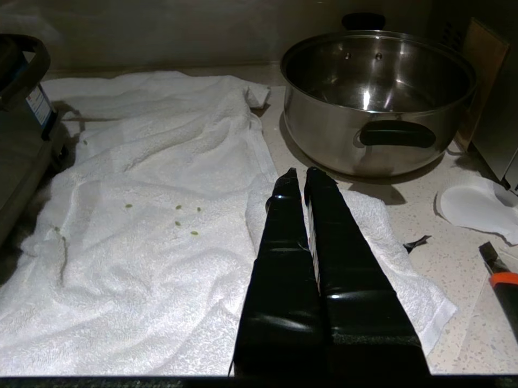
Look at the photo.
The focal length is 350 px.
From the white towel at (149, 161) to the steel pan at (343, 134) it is 254 mm.
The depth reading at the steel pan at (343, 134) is 392 mm.
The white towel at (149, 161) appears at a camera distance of 460 mm.
